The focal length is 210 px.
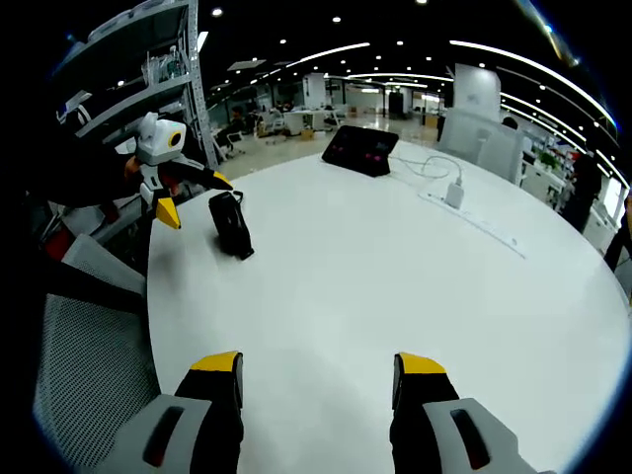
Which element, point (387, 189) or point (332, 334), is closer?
point (332, 334)

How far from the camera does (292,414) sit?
0.146 m

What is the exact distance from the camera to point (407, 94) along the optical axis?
4147 mm

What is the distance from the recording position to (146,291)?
279mm

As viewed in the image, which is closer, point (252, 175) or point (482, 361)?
point (482, 361)

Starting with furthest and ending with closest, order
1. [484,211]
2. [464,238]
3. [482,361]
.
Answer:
1. [484,211]
2. [464,238]
3. [482,361]

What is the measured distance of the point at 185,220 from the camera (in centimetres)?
42.1

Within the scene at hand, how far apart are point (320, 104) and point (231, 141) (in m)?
2.714

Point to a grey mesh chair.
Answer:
(84, 385)

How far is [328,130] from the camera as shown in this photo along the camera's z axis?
4024mm

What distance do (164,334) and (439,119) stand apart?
5.788 meters

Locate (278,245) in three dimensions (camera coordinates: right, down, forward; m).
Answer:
(-0.061, -0.010, 0.319)

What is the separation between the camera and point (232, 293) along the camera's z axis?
25.5cm

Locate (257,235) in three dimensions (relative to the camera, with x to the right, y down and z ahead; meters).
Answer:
(-0.103, -0.028, 0.343)

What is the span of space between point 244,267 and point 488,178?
33.05 inches

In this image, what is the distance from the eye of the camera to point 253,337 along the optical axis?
0.683 feet

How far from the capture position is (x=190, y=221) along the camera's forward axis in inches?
16.18

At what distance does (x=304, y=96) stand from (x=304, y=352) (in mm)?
5907
